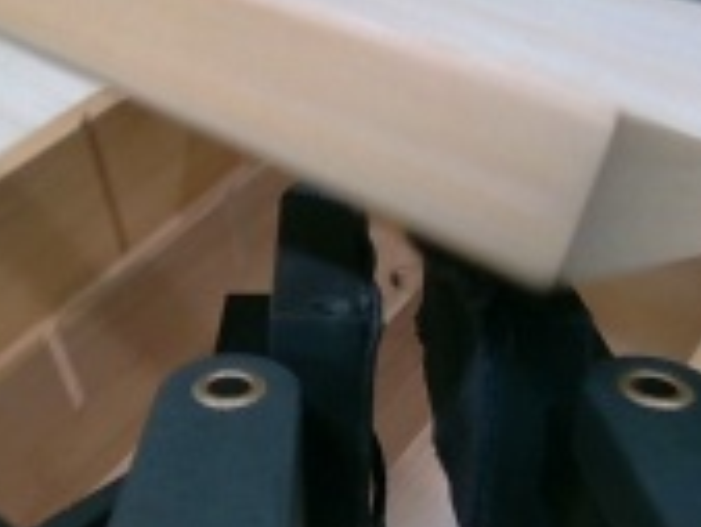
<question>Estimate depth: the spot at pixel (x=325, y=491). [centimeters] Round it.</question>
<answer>Around 8 centimeters.</answer>
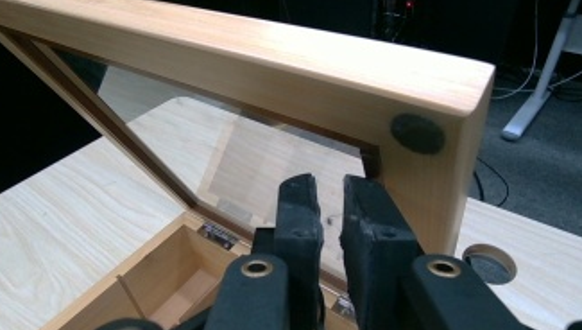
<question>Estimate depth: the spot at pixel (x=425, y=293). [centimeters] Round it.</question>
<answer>Around 6 centimeters.</answer>
